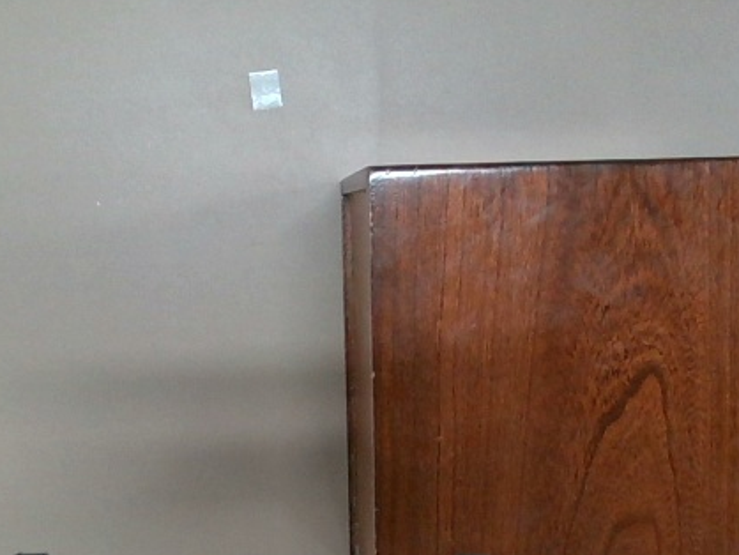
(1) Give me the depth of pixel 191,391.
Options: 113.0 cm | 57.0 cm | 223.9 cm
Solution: 57.0 cm
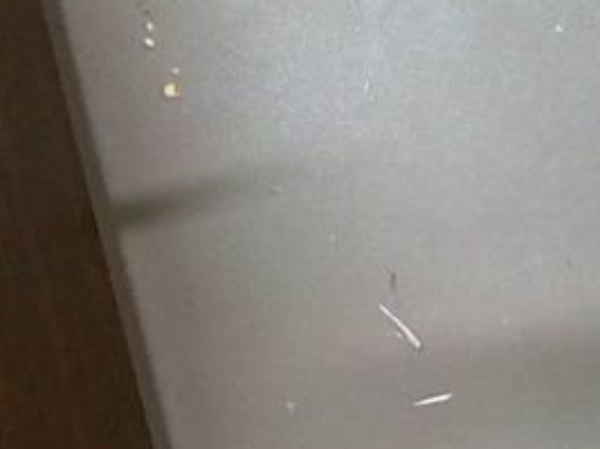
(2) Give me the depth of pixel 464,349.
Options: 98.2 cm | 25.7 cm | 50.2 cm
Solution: 25.7 cm
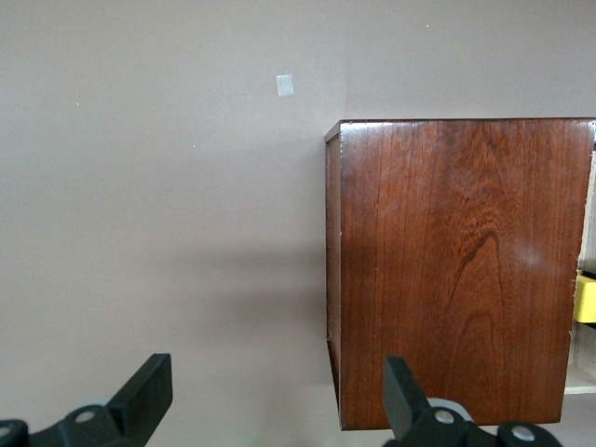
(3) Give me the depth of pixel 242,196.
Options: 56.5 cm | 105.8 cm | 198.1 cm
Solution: 56.5 cm
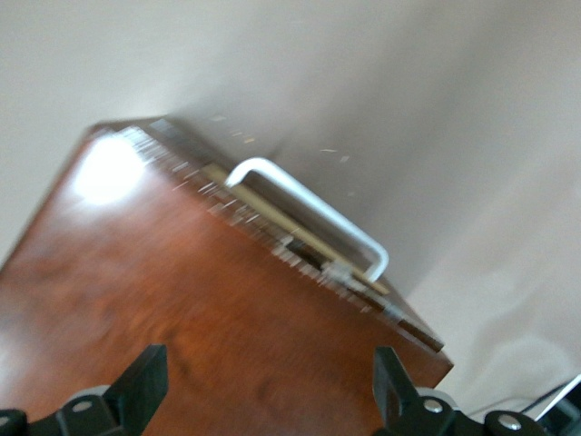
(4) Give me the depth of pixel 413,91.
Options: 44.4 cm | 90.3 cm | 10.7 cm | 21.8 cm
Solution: 44.4 cm
